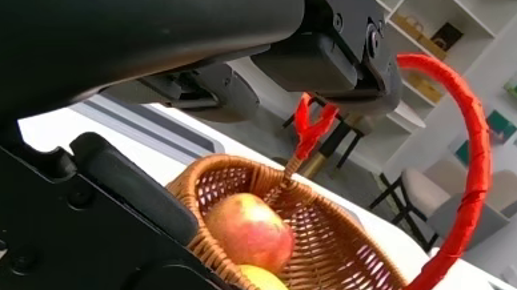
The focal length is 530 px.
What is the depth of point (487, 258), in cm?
311.0
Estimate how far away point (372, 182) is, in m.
4.044
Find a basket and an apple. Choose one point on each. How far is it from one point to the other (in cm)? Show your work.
Basket: at (341, 281), depth ~ 41.1 cm
Apple: at (253, 234), depth ~ 32.0 cm
Difference in the image plane ~ 7.7 cm
Depth difference = 41.1 - 32.0 = 9.1 cm
Straight-line distance = sqrt(difference in the image plane**2 + depth difference**2) = sqrt(7.7**2 + 9.1**2) = 11.9 cm
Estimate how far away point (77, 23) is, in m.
0.062
